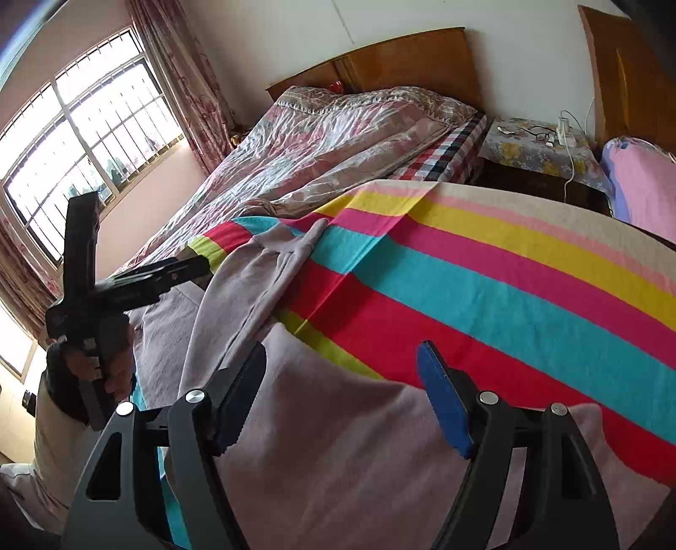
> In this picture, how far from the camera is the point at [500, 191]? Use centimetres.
29.7
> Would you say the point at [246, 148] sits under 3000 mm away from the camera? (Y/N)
Y
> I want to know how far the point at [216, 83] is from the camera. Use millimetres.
1587
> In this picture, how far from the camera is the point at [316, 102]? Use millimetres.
1296
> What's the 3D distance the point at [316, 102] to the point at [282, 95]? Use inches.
11.2
